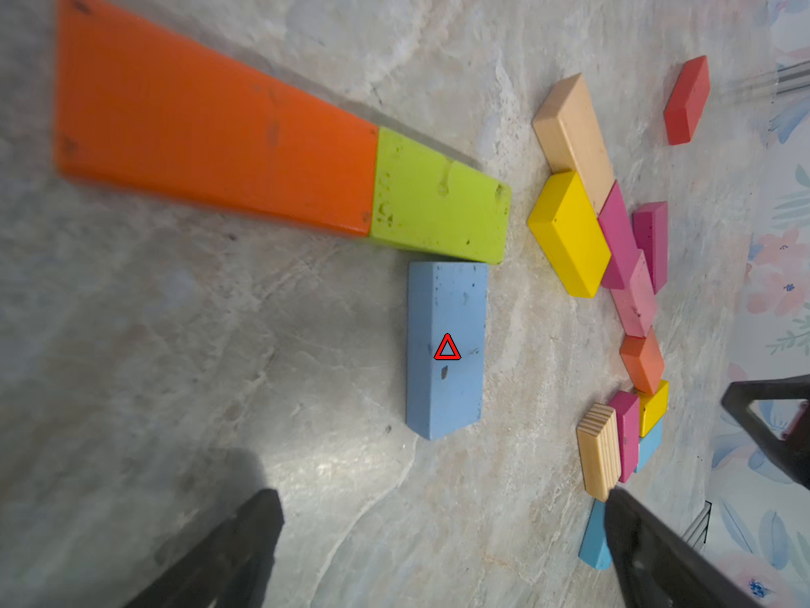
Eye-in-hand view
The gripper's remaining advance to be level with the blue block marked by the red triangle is 4 centimeters.
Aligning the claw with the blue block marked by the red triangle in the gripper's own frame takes 0 centimeters right and 2 centimeters up.
